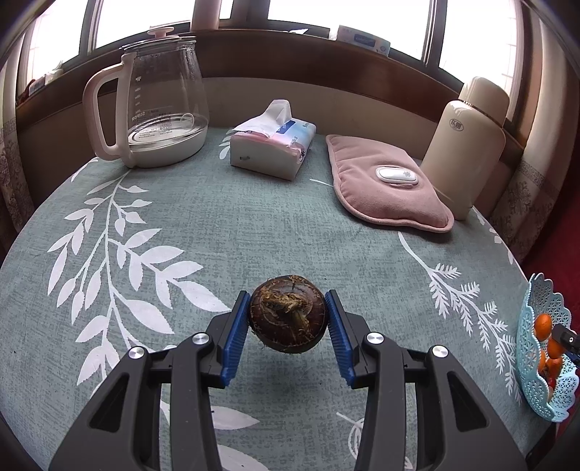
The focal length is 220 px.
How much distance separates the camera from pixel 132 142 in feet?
0.788

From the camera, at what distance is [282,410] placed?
0.103 metres

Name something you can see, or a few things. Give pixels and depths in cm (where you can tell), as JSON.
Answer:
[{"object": "worktop", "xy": [218, 225], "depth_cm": 19.8}, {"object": "basket", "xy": [544, 362]}, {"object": "tissue pack", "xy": [272, 141], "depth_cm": 25.1}, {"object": "glass kettle", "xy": [160, 105]}, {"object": "cream flask", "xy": [468, 145], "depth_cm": 22.8}]

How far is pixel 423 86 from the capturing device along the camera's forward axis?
374mm

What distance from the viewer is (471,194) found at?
269 mm

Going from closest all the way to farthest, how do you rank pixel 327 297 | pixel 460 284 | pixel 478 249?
pixel 327 297
pixel 460 284
pixel 478 249

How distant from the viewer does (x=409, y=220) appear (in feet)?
0.754

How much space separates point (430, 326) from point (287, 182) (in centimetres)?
22.4

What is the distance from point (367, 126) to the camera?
0.456 meters

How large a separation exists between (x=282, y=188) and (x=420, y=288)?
18.5 cm

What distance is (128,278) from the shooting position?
143 millimetres

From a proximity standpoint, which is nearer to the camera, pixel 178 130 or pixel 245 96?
pixel 178 130

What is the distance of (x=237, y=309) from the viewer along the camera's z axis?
10.1 centimetres

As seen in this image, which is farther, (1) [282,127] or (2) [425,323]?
(1) [282,127]

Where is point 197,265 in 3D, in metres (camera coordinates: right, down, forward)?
(-0.072, 0.021, 0.166)

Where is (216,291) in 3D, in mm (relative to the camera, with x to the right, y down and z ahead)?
(-52, 38, 154)

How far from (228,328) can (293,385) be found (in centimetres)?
6.7

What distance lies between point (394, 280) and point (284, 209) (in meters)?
0.128
